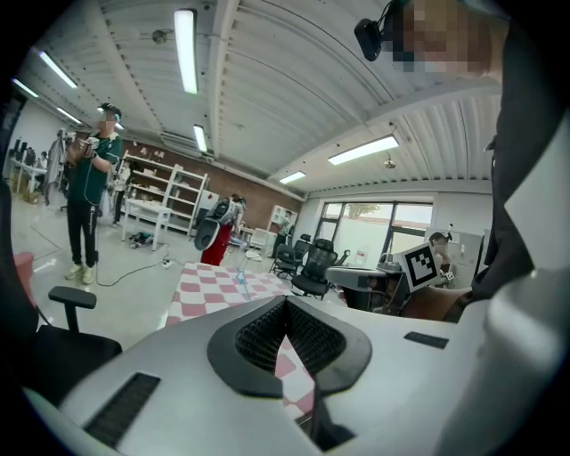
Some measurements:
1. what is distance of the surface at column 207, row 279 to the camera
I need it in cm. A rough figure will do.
Roughly 60 centimeters.
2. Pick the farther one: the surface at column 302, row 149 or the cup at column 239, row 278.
The surface at column 302, row 149.
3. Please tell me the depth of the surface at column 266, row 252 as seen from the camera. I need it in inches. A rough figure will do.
Roughly 179 inches.
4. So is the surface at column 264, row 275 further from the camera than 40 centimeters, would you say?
Yes.
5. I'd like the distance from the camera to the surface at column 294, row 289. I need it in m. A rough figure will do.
Roughly 2.60 meters.
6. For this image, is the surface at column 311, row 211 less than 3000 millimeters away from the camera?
No.
